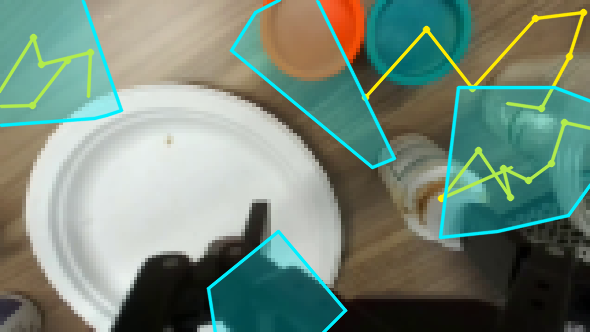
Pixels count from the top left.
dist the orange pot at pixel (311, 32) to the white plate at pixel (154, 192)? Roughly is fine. ~0.16 m
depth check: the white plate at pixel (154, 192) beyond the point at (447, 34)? yes
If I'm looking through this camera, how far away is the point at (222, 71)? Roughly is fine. Depth: 0.24 m.
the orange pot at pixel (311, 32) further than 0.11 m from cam yes
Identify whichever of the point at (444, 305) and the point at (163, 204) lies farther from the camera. The point at (163, 204), I'd say.
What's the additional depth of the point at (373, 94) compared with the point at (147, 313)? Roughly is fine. That's about 0.15 m.
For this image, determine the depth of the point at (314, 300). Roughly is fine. The point at (314, 300) sits about 0.09 m away.
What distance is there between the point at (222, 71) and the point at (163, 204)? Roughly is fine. Best guess: 0.11 m.
